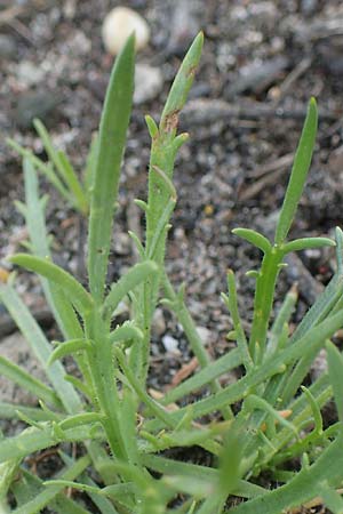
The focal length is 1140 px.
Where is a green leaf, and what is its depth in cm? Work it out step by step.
Position in the image: (109, 167)
Endpoints: (95, 299), (132, 37)
Span in the image = √((132 − 95)² + (299 − 37)²) = 265 px
True span ≈ 2.7 cm
Depth = focal length × true span ÷ span in the image = 1140 × 2.7 ÷ 265 = 11.6 cm
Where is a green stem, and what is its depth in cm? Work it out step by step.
Position in the image: (192, 337)
Endpoints: (164, 274), (231, 418)
Span in the image = √((231 − 164)² + (418 − 274)²) = 159 px
True span ≈ 2.1 cm
Depth = focal length × true span ÷ span in the image = 1140 × 2.1 ÷ 159 = 15.1 cm
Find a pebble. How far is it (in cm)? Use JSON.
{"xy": [124, 29], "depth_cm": 20.3}
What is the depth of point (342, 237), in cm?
13.4
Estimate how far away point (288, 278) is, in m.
0.17
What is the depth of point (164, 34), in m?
0.21
